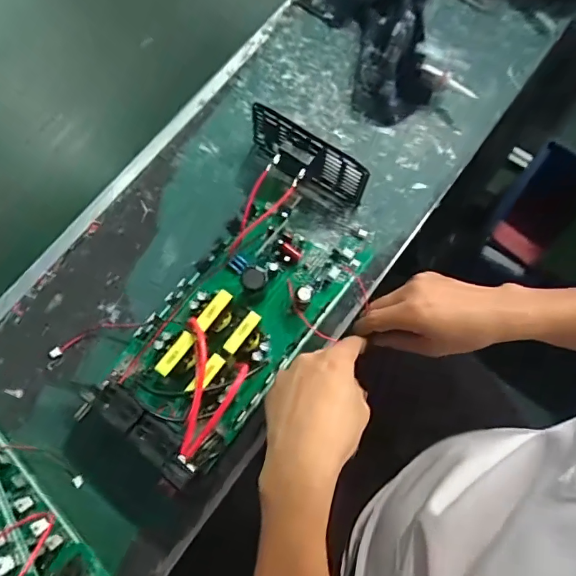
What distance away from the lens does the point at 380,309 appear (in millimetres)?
426

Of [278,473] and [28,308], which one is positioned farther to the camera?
[28,308]

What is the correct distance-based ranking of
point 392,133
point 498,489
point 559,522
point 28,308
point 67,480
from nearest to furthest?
point 559,522
point 498,489
point 67,480
point 28,308
point 392,133

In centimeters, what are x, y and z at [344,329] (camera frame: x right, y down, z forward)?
(5.5, 4.0, 44.1)

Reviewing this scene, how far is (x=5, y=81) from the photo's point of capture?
3.951ft

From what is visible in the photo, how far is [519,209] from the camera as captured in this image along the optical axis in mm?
1151

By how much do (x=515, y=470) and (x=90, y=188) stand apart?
1510mm

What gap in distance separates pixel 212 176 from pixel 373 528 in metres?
0.405

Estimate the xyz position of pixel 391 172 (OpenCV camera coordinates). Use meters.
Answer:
(0.109, -0.122, 0.482)

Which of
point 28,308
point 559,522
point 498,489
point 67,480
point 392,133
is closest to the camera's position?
point 559,522

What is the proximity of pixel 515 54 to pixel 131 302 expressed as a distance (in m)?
0.530

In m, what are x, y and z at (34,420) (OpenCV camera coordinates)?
(-0.231, 0.121, 0.415)

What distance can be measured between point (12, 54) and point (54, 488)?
1.197 metres

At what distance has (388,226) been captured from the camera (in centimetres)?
47.1

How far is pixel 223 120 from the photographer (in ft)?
1.657

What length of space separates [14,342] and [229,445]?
0.754 ft

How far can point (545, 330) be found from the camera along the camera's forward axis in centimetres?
40.6

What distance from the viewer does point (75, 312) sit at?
0.446 meters

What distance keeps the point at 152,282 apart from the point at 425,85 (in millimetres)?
358

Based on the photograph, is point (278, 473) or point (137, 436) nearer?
point (278, 473)

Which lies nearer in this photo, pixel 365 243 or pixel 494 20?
pixel 365 243

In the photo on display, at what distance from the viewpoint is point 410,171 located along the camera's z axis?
486 mm

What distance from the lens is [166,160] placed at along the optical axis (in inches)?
19.32
